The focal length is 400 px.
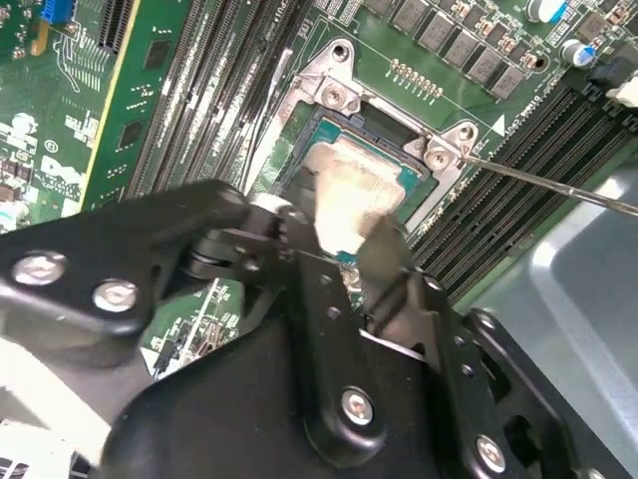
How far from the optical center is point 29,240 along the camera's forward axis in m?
0.06

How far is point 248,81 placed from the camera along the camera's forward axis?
0.459 feet

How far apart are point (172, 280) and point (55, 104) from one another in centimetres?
10.3

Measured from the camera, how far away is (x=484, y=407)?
0.08m

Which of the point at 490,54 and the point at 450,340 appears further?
the point at 490,54

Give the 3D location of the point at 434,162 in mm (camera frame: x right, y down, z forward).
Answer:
(45, -29, 151)

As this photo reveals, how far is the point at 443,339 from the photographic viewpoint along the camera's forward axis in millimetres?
92

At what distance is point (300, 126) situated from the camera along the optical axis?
148 millimetres

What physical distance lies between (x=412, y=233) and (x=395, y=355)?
9.5 centimetres

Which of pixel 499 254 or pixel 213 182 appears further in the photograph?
pixel 499 254

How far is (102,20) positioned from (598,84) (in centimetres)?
16.5

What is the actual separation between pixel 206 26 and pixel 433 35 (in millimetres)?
74

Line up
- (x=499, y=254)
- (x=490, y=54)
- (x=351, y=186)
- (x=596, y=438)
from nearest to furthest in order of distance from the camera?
(x=596, y=438) → (x=490, y=54) → (x=351, y=186) → (x=499, y=254)

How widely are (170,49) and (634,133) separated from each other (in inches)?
6.53

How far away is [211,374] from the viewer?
6.2 centimetres

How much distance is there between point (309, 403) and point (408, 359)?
0.113 ft

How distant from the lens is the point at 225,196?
107 millimetres

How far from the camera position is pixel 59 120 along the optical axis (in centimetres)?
15.1

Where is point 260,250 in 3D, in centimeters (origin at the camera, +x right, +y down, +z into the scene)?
(-1.4, 0.3, 10.1)

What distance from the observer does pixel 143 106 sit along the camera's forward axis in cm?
13.3

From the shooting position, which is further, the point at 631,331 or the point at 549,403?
the point at 631,331

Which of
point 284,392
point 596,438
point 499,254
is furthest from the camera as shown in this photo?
point 499,254

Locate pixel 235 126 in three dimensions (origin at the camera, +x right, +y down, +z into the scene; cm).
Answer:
(-3.1, -4.2, 14.9)
